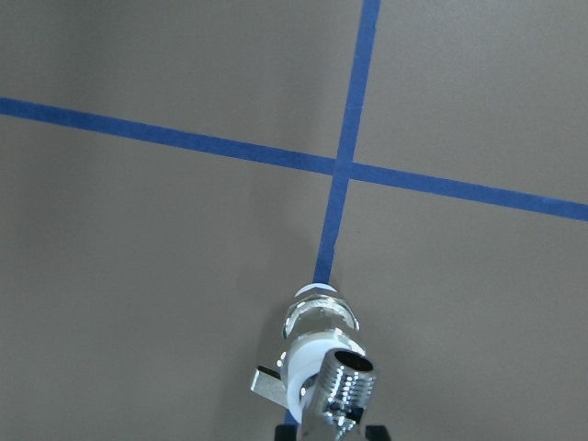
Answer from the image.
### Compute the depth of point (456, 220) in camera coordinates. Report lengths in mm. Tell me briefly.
Approximately 255 mm.

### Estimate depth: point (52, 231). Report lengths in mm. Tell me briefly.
257 mm.

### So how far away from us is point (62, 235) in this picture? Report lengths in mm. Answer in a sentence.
It's 257 mm away.

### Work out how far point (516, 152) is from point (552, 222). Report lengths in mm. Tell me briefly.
roughly 48 mm

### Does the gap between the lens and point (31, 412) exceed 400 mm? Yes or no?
no

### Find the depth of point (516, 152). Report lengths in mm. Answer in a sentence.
It's about 250 mm away.

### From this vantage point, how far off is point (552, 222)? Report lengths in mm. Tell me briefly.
Estimated at 255 mm.

